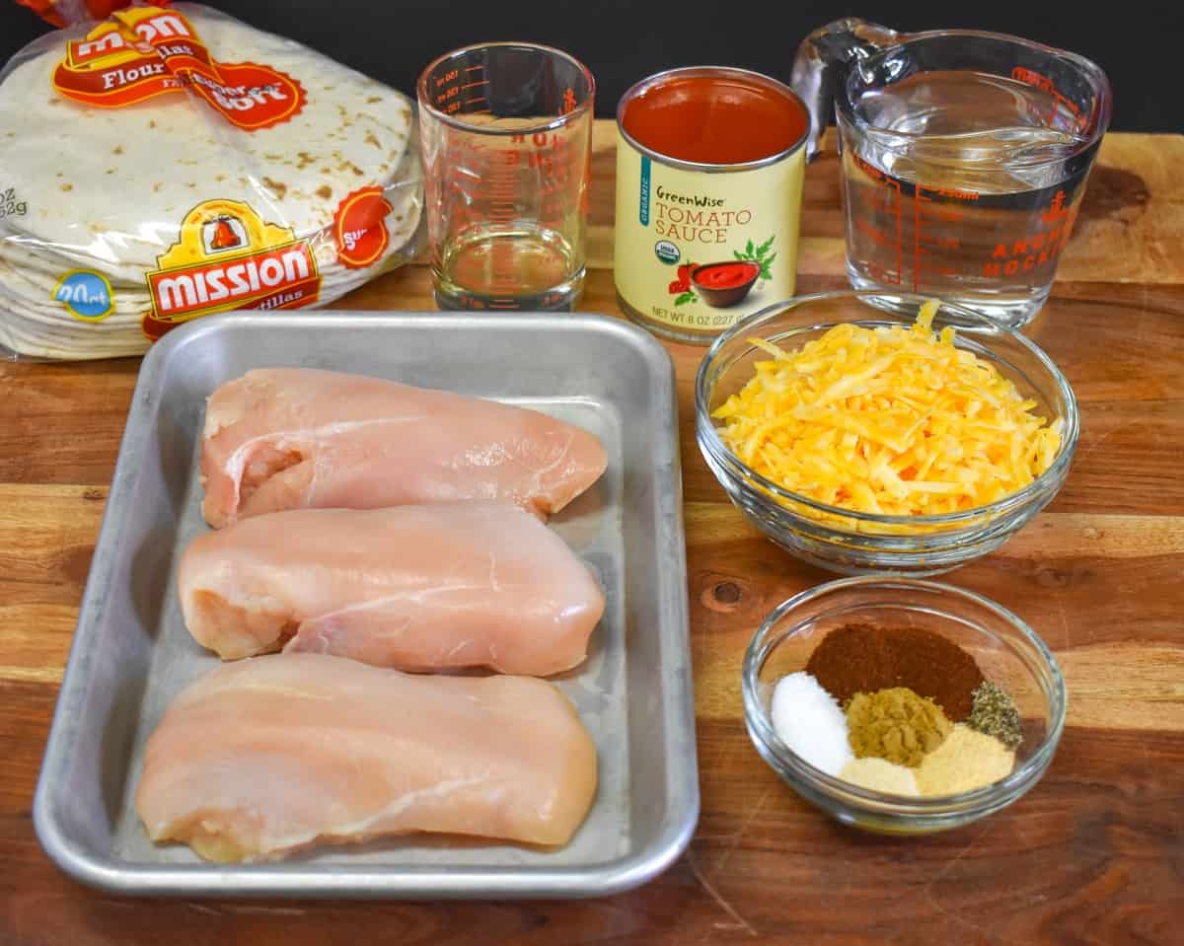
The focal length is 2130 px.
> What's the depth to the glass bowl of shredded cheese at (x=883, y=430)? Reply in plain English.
I'd estimate 80.9 centimetres.
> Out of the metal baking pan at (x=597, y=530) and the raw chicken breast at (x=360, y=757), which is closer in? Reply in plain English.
The raw chicken breast is nearer.
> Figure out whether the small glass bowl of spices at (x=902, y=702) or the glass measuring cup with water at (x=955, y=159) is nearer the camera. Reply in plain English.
The small glass bowl of spices sits closer.
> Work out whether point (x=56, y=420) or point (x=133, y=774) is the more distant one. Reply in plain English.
My answer is point (x=56, y=420).
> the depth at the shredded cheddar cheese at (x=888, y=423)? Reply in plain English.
About 81.1 centimetres.
